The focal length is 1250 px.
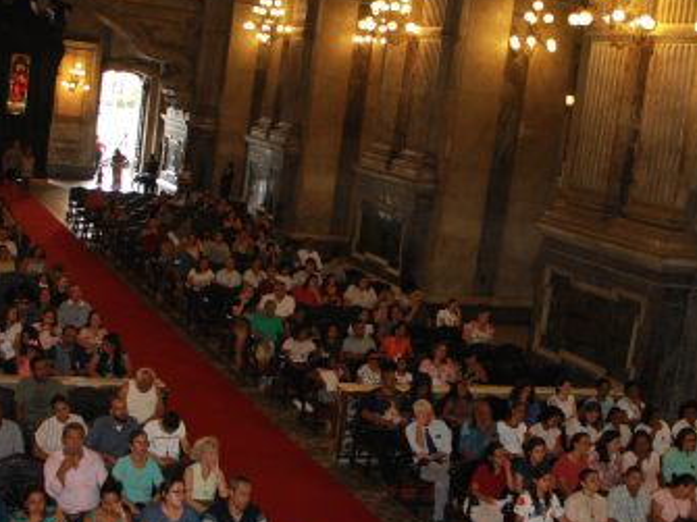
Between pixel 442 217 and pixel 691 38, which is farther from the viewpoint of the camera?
pixel 442 217

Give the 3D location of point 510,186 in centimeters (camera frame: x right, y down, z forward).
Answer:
(279, -129, 2145)

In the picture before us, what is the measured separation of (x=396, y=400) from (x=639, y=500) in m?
3.02

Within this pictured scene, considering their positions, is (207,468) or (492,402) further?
(492,402)

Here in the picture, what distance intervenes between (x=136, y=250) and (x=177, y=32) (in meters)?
12.1

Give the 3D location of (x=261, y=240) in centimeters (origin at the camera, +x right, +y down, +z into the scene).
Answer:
(-160, -38, 2285)

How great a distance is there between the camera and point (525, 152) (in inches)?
843

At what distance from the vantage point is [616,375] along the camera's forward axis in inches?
627

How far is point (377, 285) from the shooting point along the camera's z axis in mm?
20151

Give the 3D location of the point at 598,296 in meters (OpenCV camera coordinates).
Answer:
(3.24, 0.46, 16.22)

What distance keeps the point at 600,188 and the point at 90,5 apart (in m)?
19.1

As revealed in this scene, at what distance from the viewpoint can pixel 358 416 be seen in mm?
13028

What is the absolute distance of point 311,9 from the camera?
2670 cm

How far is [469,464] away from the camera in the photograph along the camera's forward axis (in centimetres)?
1137

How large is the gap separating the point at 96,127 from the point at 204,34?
23.0 feet

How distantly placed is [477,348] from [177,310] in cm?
576

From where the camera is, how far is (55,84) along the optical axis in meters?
37.0

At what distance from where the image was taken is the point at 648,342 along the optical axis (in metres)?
15.2

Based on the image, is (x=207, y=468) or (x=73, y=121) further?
(x=73, y=121)

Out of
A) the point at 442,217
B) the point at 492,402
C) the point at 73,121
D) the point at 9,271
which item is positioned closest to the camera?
the point at 492,402

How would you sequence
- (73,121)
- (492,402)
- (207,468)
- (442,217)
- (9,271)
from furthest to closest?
(73,121)
(442,217)
(9,271)
(492,402)
(207,468)

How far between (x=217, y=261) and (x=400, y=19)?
5413mm

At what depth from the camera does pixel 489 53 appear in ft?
68.0
